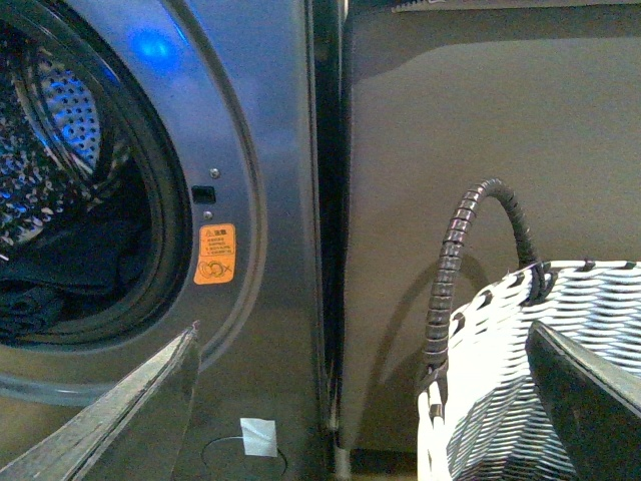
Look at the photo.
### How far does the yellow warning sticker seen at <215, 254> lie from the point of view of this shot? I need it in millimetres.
345 millimetres

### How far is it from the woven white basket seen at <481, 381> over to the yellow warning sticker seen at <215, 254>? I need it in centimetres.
24.1 centimetres

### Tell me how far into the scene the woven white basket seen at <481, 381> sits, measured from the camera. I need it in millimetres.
313 millimetres

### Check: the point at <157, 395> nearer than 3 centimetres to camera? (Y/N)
N

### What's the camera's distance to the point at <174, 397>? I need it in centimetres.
8.5 centimetres

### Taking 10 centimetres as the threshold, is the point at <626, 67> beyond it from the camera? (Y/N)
Y

